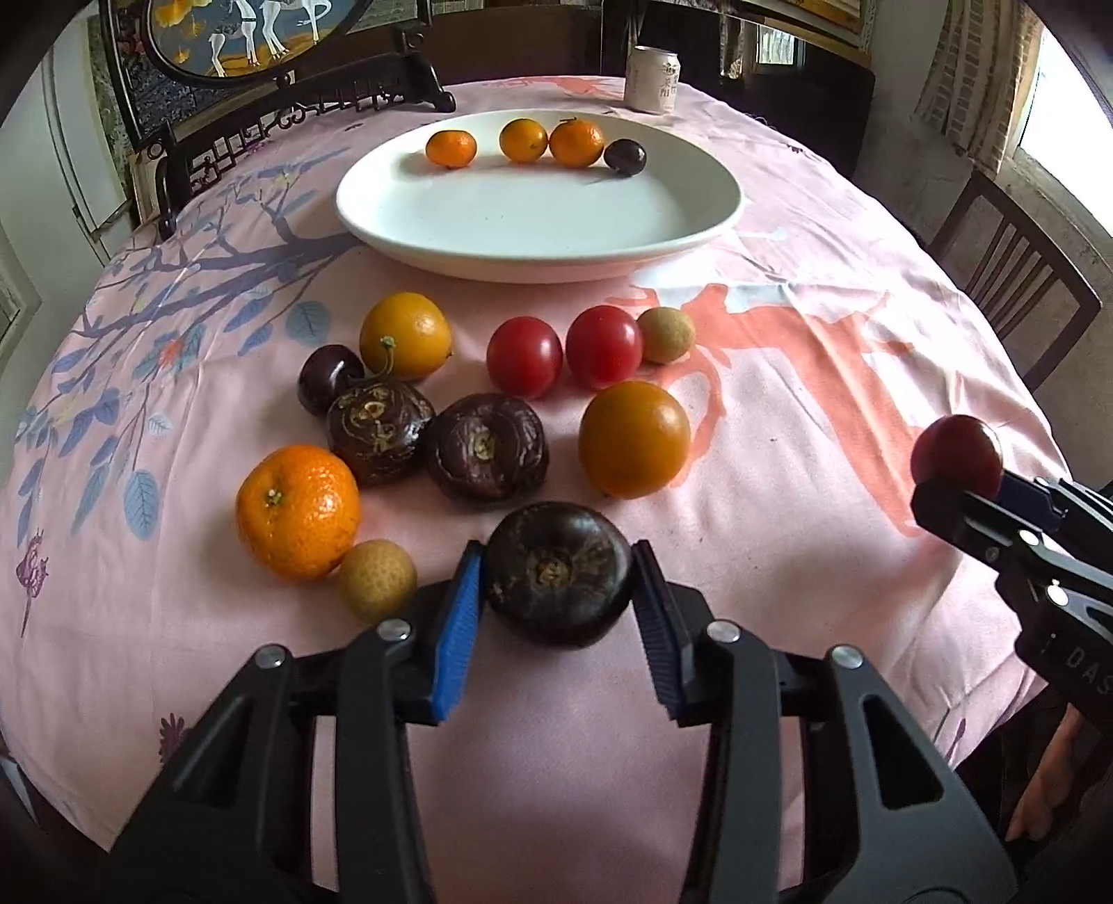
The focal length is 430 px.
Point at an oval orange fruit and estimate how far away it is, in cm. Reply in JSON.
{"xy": [299, 500], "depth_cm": 10.7}
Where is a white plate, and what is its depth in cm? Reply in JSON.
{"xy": [496, 221], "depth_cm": 22.4}
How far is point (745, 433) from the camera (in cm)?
16.0
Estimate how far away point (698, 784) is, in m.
0.091
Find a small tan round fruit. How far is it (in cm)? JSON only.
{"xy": [666, 327], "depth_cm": 16.3}
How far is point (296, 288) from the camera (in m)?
0.203
